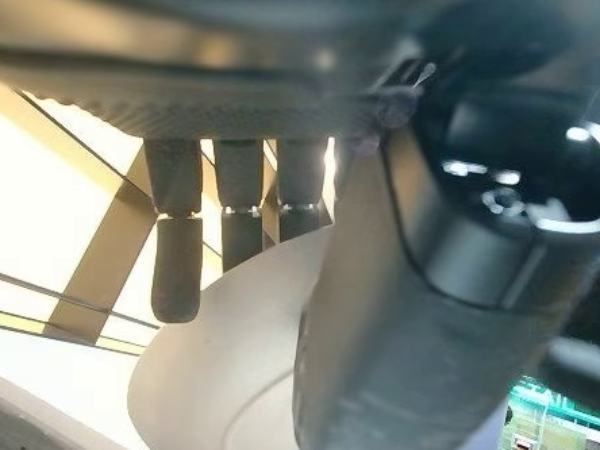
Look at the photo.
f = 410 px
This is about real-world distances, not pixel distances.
How far from pixel [279, 260] is pixel [330, 415]? ~4.7 centimeters.
Camera distance of pixel [279, 260]? ~12.2 centimeters.
So how far away from us is pixel [218, 300] in this picture? ~12.5 centimeters.
